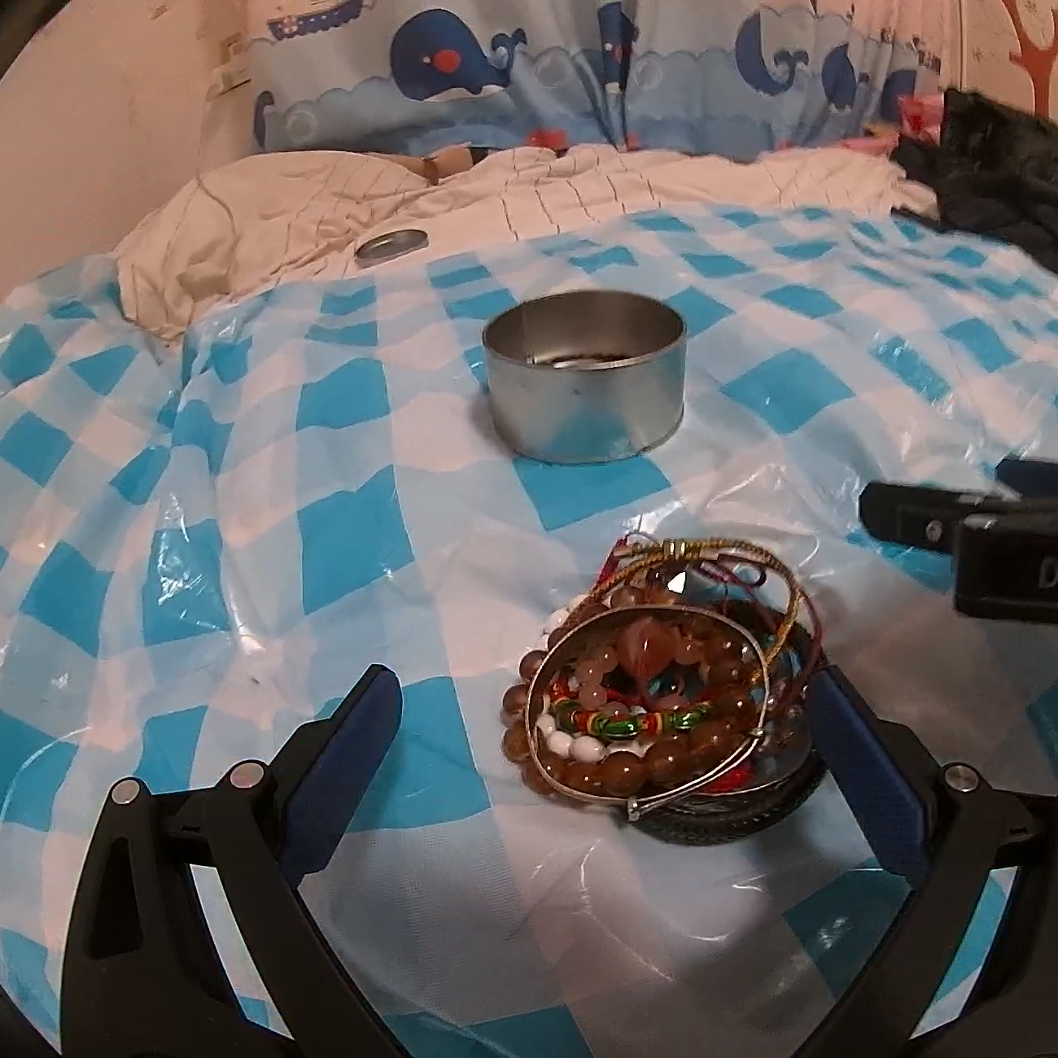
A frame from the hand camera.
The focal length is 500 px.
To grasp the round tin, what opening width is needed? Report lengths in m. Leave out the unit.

0.09

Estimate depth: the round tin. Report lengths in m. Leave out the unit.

0.19

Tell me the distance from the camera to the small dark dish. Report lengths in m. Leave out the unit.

0.11

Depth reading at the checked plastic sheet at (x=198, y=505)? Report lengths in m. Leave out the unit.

0.19

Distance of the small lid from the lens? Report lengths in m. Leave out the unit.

0.55

